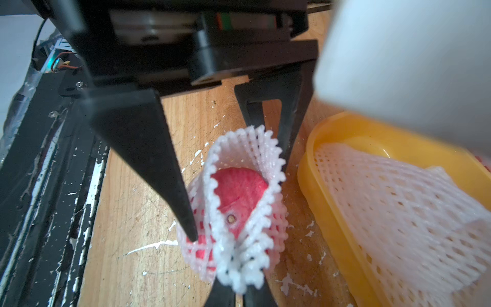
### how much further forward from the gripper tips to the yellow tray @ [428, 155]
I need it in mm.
106 mm.

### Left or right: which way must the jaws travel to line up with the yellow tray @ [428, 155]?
Right.

